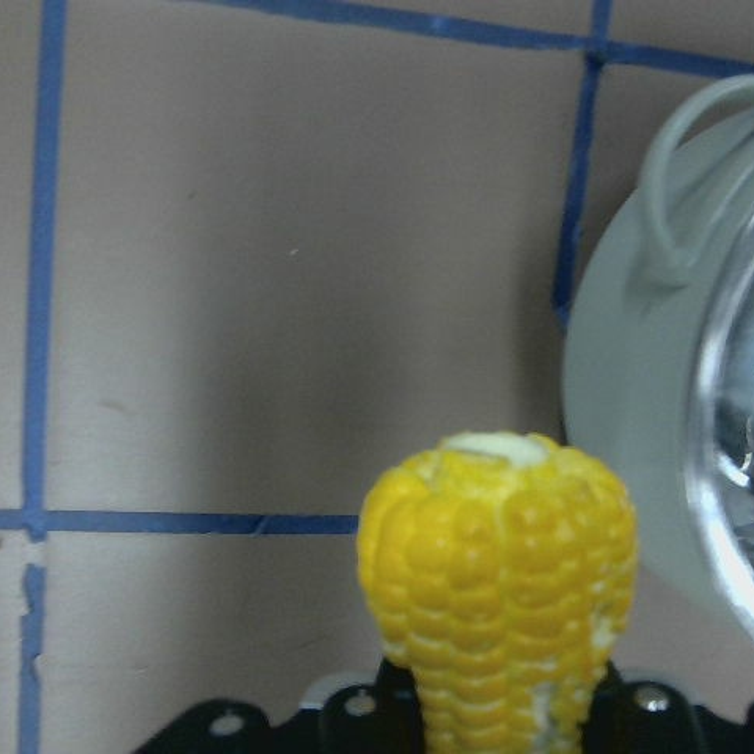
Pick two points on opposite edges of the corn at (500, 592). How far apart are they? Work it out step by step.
True span ~ 4.4 cm
Endpoints: (365, 592), (632, 592)
Apparent span = 632 - 365 = 267 px
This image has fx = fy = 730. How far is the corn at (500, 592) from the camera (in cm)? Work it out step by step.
Depth = focal length * true span / apparent span = 730 * 4.4 / 267 = 12.0 cm
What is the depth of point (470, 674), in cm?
11.2
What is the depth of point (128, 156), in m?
0.322
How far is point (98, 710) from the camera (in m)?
0.354
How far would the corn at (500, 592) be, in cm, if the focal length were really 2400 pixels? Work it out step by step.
Depth = focal length * true span / apparent span = 2400 * 4.4 / 267 = 39.6 cm
